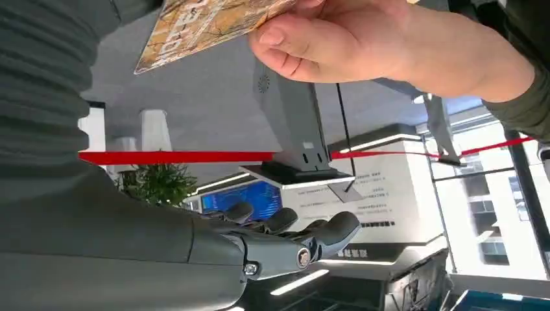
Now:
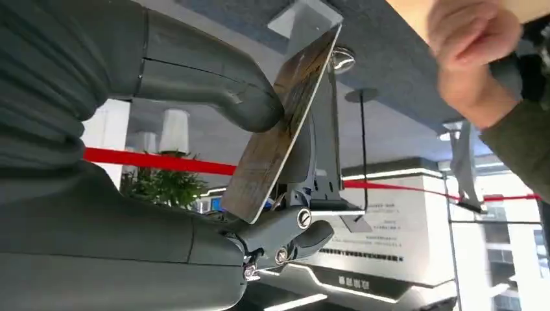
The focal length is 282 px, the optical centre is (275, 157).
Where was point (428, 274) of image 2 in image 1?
[420, 233]
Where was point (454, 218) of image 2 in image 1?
[437, 176]
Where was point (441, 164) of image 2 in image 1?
[418, 127]
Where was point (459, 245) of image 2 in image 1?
[444, 201]
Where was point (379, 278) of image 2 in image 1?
[375, 244]
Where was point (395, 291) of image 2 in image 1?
[391, 254]
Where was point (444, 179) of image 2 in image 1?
[423, 141]
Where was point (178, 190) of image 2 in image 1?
[167, 189]
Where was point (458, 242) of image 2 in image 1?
[443, 199]
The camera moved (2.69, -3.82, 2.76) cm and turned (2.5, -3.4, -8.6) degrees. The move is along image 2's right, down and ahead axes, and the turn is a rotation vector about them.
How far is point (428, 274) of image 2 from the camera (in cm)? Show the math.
Same point in image 1: (420, 233)
Lens distortion: small
Without the rotation = (420, 233) rotated by (-2.5, 3.4, 8.6) degrees = (429, 272)
Parallax in y = 272 - 274 = -2 px, too small to triangulate
Depth ≈ 489.4 cm
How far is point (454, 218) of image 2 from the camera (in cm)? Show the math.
Same point in image 1: (437, 176)
Lens distortion: small
Without the rotation = (437, 176) rotated by (-2.5, 3.4, 8.6) degrees = (455, 216)
Parallax in y = 216 - 218 = -2 px, too small to triangulate
Depth ≈ 565.8 cm
